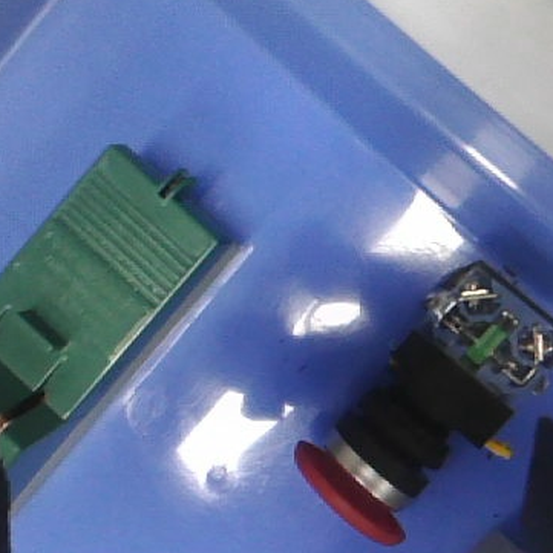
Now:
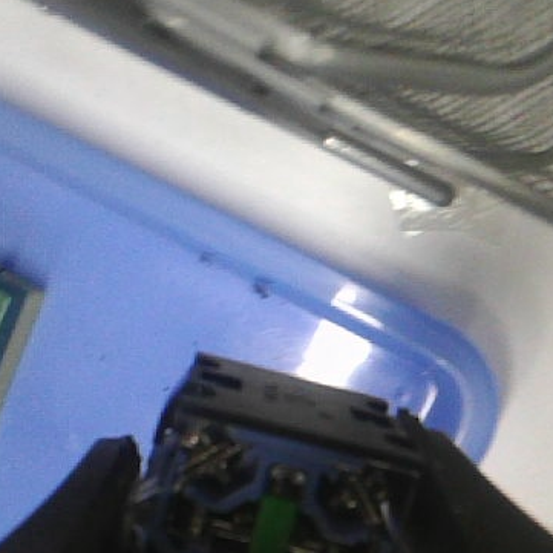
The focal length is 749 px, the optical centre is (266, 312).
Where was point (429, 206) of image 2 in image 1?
out of view
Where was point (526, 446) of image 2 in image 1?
out of view
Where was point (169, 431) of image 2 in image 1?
on the gripper
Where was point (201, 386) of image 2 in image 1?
on the gripper
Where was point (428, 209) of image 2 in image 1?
out of view
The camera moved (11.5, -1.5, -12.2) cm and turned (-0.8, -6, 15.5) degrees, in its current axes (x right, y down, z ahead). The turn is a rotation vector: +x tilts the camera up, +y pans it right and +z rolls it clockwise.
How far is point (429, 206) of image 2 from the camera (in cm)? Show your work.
Same point in image 1: out of view, so can't triangulate
Estimated depth ~ 30.9 cm
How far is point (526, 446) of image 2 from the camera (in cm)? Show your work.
Same point in image 1: out of view, so can't triangulate
Estimated depth ~ 30.7 cm
